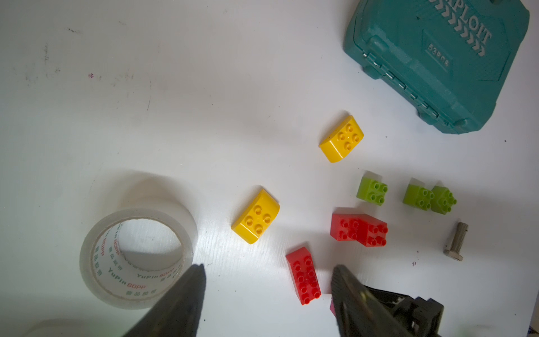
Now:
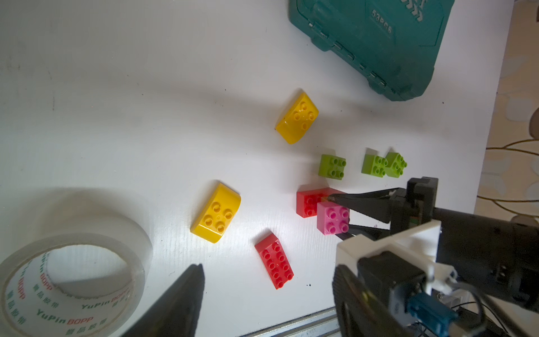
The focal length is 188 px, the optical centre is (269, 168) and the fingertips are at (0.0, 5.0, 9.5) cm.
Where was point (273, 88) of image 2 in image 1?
[321, 109]
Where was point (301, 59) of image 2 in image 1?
[351, 85]
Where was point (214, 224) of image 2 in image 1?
[253, 226]
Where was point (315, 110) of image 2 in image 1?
[360, 133]
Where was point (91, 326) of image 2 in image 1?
[144, 293]
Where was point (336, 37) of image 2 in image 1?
[389, 67]
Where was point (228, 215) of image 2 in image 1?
[267, 219]
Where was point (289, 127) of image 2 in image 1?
[333, 146]
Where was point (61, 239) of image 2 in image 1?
[139, 212]
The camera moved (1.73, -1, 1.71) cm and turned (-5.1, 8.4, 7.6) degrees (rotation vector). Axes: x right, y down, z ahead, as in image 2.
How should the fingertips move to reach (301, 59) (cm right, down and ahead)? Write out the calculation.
Match in image 1: (351, 85)
Lens distortion: small
Corrected for the turn = (351, 85) rotated by (5.1, -8.4, -7.6) degrees = (310, 60)
Disparity in x = 310 − 301 = 9 px, too small to triangulate
Depth ≈ 25.5 cm
Right of the camera ≈ 4.4 cm
Down from the camera ≈ -13.8 cm
From the fingertips = (right, down, depth) − fingertips = (4.4, -13.8, 25.5) − (0.0, 5.0, 9.5) = (4.4, -18.8, 16.0) cm
Between the fingers? no
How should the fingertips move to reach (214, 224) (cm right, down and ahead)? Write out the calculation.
Match in image 1: (253, 226)
Lens distortion: small
Corrected for the turn = (253, 226) rotated by (5.1, -8.4, -7.6) degrees = (232, 213)
Disparity in x = 232 − 214 = 18 px
Pixels from centre = 232 − 269 = -37 px
Depth = (focal length × move right − pixels from centre × move ahead) / disparity = (188 × 1.73 − (-37) × 1.71) / 18 = (325.24 − (-63.27)) / 18 = 388.51 / 18 = 21.6 cm
Right of the camera ≈ -6.3 cm
Down from the camera ≈ 6.0 cm
From the fingertips = (right, down, depth) − fingertips = (-6.3, 6.0, 21.6) − (0.0, 5.0, 9.5) = (-6.3, 1.0, 12.1) cm
Between the fingers? no
